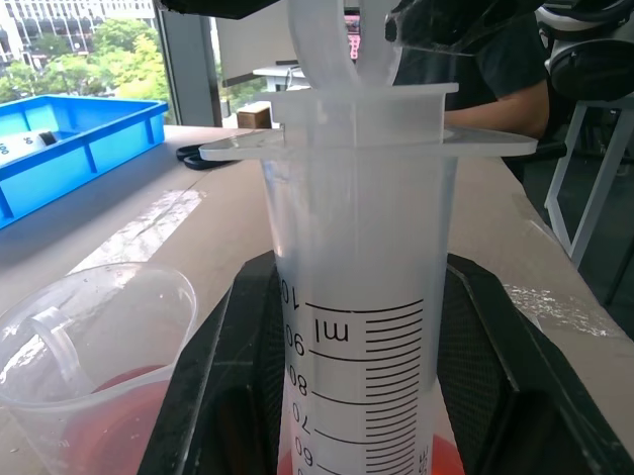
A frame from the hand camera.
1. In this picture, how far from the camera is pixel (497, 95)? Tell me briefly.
Roughly 0.750 metres.
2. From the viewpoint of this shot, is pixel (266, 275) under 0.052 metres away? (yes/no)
no
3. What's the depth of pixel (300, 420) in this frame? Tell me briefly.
0.091 metres or so.
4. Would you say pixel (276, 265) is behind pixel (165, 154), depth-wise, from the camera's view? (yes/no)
no
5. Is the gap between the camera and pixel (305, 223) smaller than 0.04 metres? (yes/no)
no
